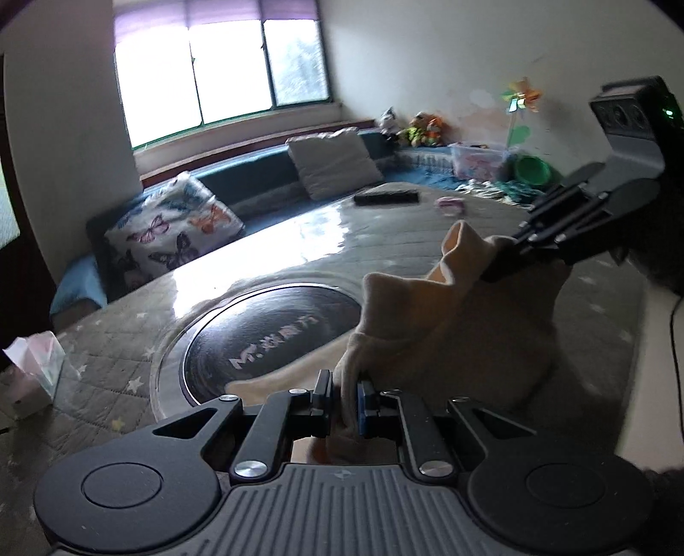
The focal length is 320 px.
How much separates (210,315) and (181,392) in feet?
0.45

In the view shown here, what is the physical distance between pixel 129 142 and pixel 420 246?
1.82 meters

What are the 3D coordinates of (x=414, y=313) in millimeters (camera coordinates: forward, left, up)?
(166, -37, -7)

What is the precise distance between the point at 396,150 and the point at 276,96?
4.073 ft

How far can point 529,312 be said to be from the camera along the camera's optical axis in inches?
9.40

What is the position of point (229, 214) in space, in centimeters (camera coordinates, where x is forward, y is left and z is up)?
(156.6, 60.9, 45.2)

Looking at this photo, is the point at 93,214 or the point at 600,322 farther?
the point at 93,214

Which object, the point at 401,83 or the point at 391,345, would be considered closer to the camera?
the point at 391,345

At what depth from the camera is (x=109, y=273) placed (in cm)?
130.5

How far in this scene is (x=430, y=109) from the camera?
206.1 centimetres

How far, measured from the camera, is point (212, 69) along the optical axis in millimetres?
1983

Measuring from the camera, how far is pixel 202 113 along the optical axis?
6.939ft

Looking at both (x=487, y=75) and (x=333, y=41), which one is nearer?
(x=487, y=75)

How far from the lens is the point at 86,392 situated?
29.4cm

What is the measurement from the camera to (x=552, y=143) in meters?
1.48

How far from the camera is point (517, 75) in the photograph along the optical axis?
54.86 inches

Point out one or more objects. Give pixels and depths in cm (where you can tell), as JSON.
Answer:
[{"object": "beige garment", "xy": [432, 317]}, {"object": "round table", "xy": [265, 257], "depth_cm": 54.0}, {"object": "black remote", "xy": [385, 198], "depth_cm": 71.6}]

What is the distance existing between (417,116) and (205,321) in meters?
2.37
